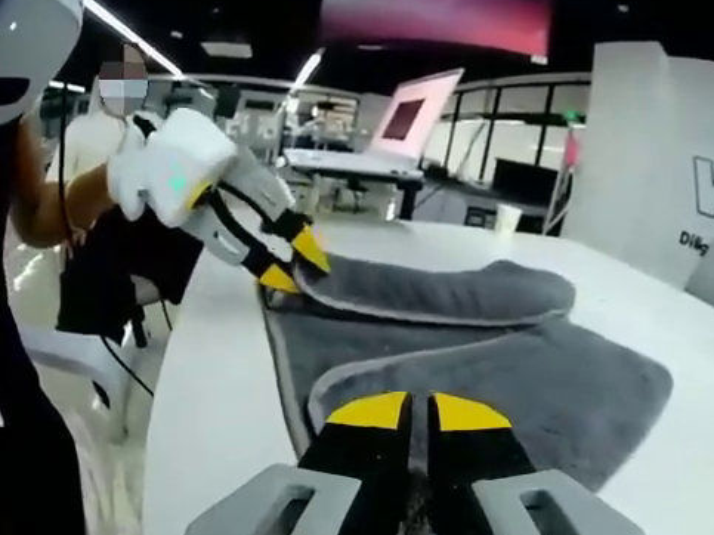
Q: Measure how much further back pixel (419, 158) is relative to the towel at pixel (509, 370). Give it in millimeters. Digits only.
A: 362
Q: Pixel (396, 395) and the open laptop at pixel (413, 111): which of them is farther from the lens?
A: open laptop at pixel (413, 111)
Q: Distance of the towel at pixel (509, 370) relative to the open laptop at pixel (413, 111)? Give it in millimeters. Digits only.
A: 638
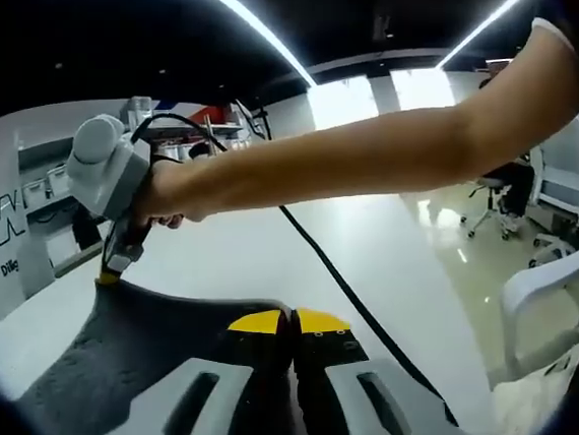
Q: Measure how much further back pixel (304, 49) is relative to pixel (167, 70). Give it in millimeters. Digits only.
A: 893
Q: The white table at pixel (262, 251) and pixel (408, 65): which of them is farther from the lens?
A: pixel (408, 65)
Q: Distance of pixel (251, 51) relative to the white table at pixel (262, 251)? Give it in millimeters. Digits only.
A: 3607
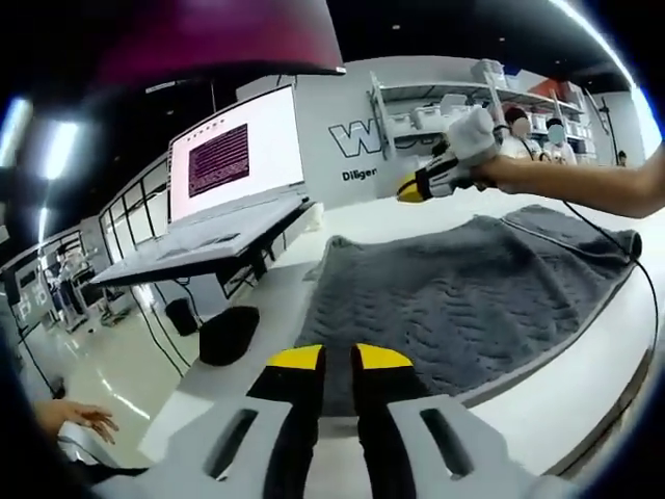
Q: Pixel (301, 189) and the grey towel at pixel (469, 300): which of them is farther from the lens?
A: pixel (301, 189)
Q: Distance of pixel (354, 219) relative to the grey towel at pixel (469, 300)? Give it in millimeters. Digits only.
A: 559
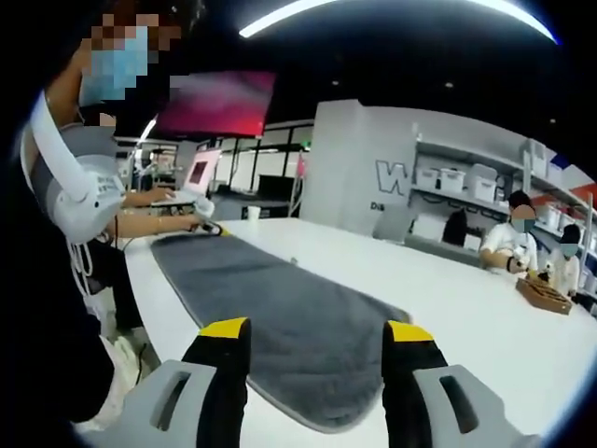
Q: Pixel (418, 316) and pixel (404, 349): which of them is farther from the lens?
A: pixel (418, 316)
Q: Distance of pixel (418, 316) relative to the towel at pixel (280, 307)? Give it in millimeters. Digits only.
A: 296
